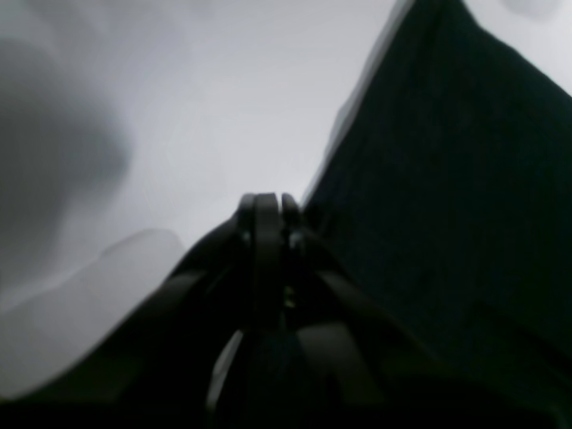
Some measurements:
What is the distance between the camera and the point at (85, 30)? A rough figure will do.
=> Roughly 0.16 m.
Between the point at (453, 34) and the point at (19, 364), what's closest to the camera?
=> The point at (19, 364).
What's nearer the camera in this picture, the point at (52, 267) or the point at (356, 96)?
=> The point at (52, 267).
how far away is the point at (52, 267) from the point at (195, 142)
A rough figure will do.
=> Roughly 0.11 m.
Compute the depth of the point at (42, 110) in camera coordinates. A rough figure will do.
=> Roughly 0.16 m.
What is the Euclidean distance between the point at (453, 34) and the point at (19, 364)? A rough figure will do.
=> Roughly 0.35 m.
distance camera the point at (195, 142)
A rough figure will do.
=> Roughly 0.18 m.
